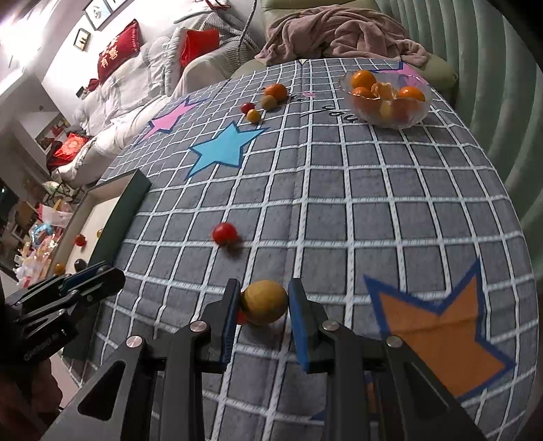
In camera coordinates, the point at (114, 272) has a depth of 13.5 cm.
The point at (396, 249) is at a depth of 14.3 cm.
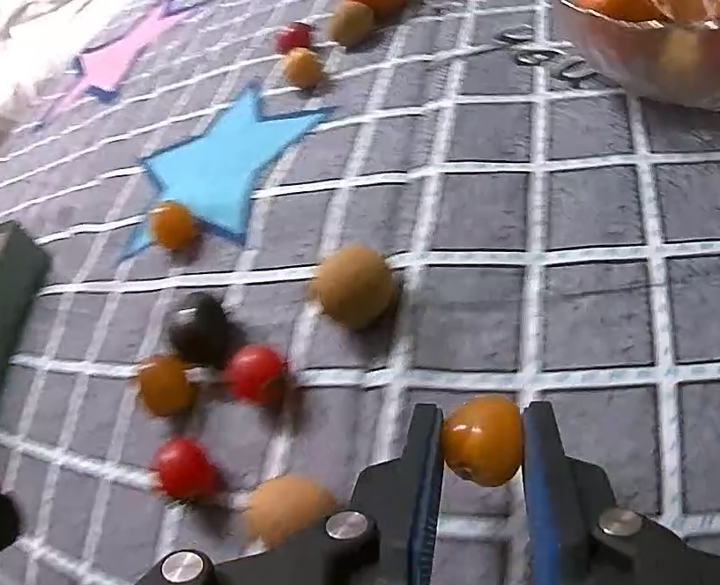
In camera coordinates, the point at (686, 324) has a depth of 13.6 cm.
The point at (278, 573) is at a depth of 7.1 cm.
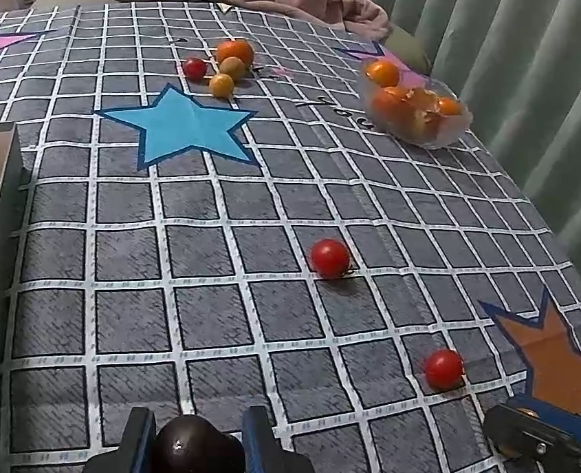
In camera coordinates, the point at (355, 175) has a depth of 32.9 cm.
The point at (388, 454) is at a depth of 17.5 cm.
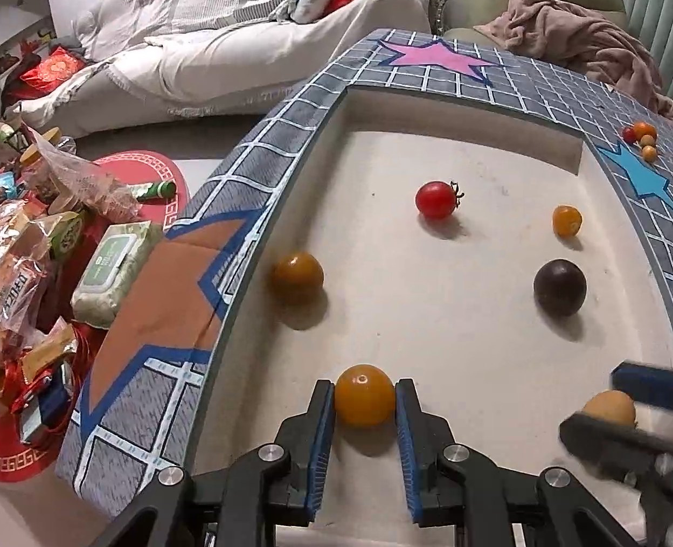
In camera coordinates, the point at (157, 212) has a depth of 51.1 cm.
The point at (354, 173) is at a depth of 21.4 cm.
